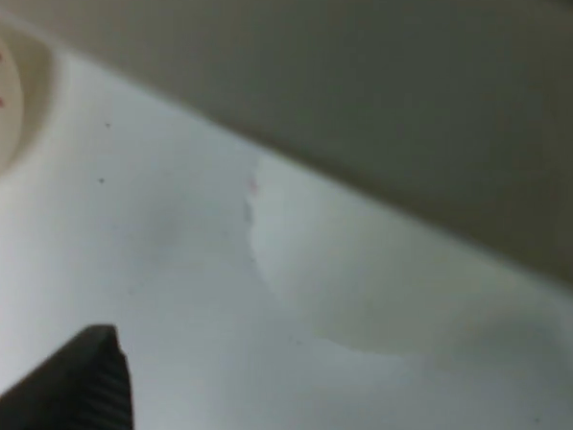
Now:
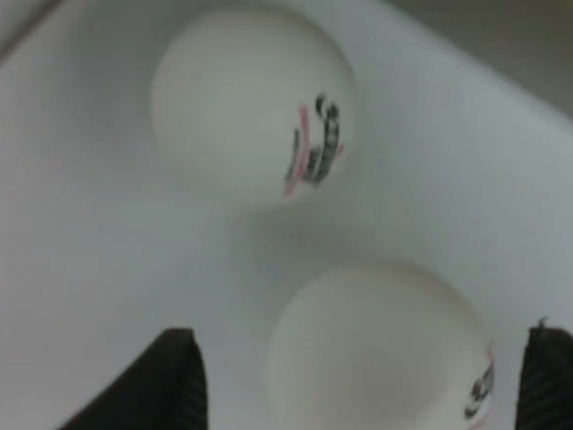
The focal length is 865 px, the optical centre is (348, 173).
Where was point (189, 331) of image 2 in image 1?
on the gripper
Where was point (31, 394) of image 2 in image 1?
out of view
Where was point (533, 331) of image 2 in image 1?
on the gripper
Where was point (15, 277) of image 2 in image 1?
out of view
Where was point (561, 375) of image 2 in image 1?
on the gripper
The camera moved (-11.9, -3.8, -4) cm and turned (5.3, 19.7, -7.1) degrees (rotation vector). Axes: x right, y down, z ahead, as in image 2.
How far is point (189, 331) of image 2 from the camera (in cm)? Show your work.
Match in image 1: it moves with the camera, so can't triangulate
Depth by eye ≈ 11.2 cm
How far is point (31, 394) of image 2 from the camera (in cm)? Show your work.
Match in image 1: out of view, so can't triangulate
Depth by eye ≈ 15.2 cm
